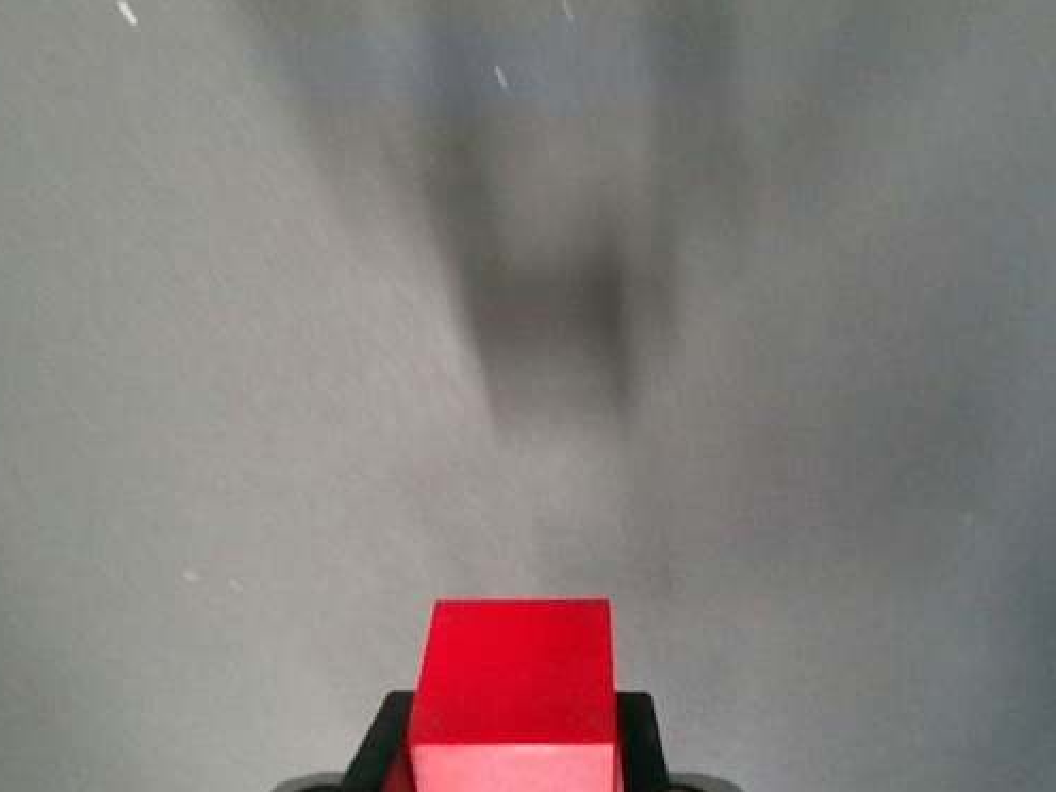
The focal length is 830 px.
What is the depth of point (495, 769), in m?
0.139
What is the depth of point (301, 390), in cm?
20.1
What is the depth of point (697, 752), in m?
0.299
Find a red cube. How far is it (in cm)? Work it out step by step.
Location: (514, 744)
Endpoints: (409, 732), (616, 732)
Span in pixels = 616 − 409 = 207 px
Physical span ≈ 3.5 cm
Depth = focal length × physical span / span in pixels = 830 × 3.5 / 207 = 14.0 cm
